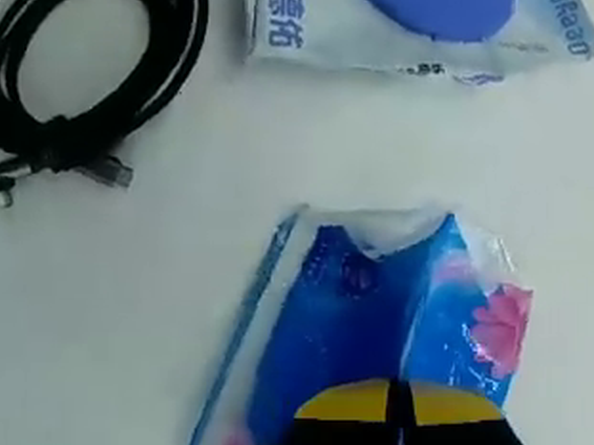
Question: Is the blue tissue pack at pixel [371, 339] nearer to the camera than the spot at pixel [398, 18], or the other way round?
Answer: the blue tissue pack at pixel [371, 339]

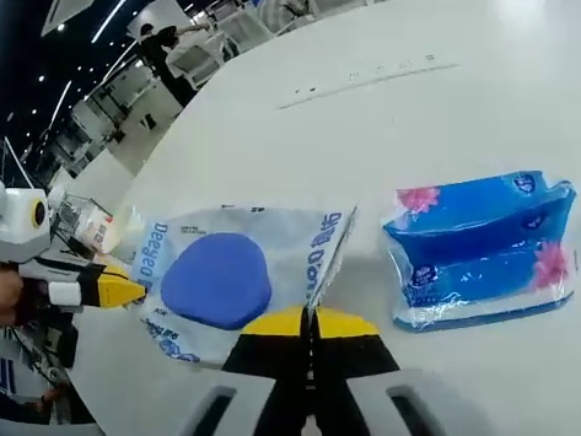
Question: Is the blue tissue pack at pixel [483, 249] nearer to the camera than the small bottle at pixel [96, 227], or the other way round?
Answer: the blue tissue pack

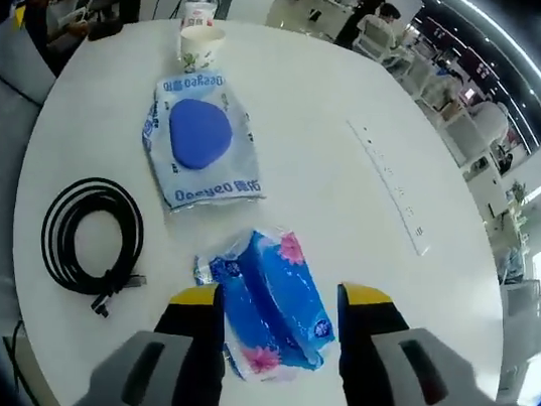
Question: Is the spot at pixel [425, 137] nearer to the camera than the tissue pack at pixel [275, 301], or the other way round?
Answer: the tissue pack at pixel [275, 301]

